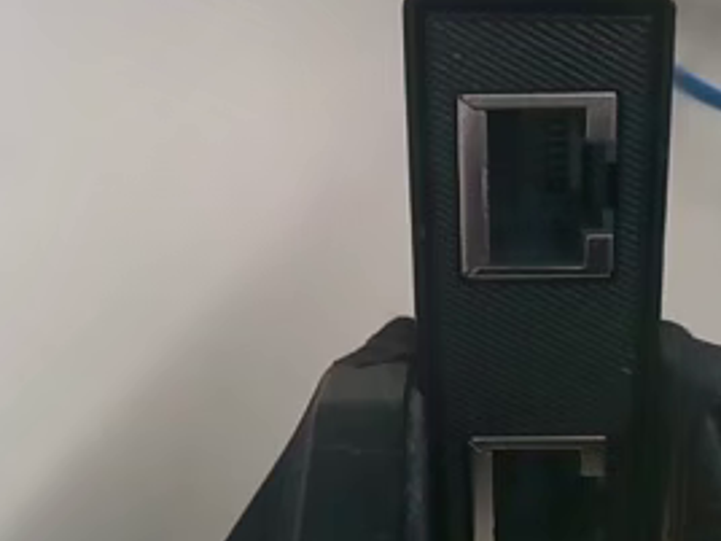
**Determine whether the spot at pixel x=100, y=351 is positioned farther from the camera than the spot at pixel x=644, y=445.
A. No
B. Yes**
B

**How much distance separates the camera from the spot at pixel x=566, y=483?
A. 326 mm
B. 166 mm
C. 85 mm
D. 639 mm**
C

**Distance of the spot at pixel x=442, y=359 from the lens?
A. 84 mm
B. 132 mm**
A

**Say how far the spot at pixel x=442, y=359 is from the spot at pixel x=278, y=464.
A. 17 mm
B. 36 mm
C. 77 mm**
A

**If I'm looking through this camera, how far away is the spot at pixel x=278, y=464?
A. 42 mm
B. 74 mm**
B

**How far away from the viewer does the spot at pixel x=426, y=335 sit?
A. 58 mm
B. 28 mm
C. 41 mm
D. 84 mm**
D

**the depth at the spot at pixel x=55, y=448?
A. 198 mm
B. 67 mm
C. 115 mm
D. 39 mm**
A

